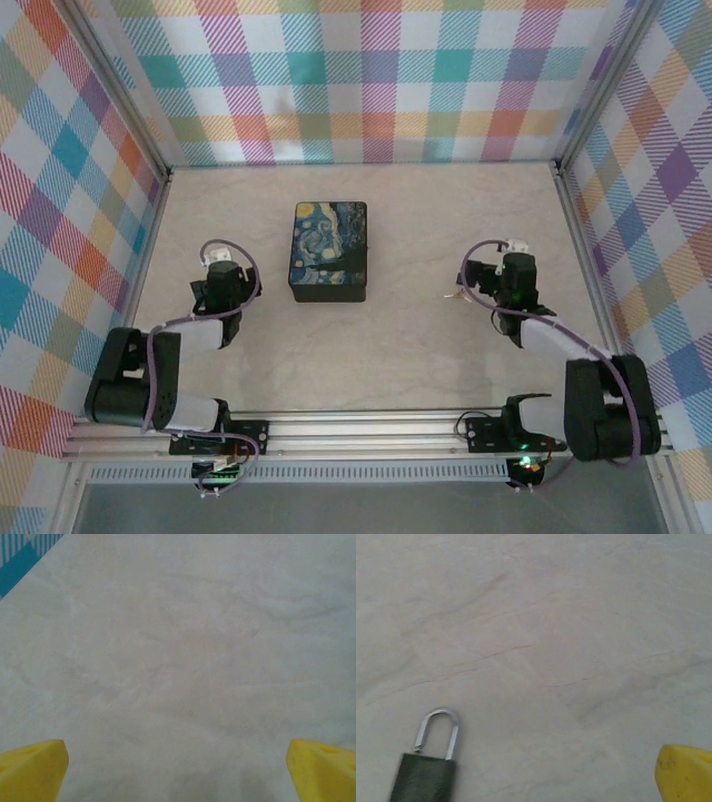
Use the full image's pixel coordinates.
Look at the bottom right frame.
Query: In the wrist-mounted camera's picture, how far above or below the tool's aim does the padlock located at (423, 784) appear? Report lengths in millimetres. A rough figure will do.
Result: down 69 millimetres
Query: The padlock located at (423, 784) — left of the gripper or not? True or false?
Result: true
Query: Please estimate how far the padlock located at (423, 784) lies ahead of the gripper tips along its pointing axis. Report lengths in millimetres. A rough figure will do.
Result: around 49 millimetres
